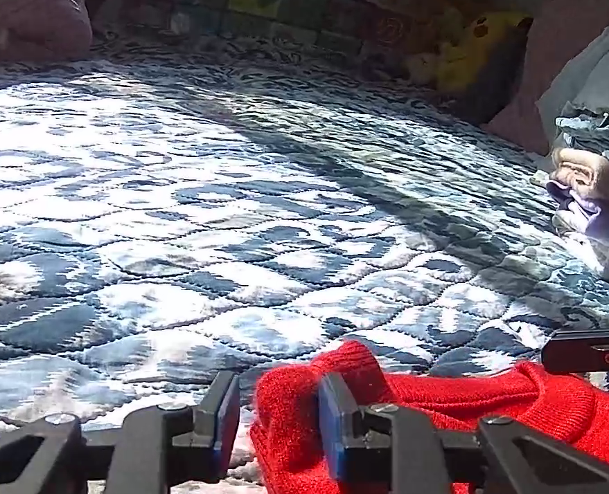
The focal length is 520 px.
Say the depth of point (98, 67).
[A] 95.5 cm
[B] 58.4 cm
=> [A]
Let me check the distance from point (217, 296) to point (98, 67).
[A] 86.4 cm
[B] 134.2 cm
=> [A]
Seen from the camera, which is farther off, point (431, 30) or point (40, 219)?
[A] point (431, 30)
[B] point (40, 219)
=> [A]
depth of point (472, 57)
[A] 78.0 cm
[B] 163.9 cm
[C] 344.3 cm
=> [B]
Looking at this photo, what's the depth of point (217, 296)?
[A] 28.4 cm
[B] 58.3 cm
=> [A]
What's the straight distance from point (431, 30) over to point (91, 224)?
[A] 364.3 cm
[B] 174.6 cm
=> [B]
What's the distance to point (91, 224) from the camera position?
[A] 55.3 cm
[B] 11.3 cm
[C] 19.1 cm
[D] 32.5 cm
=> [D]
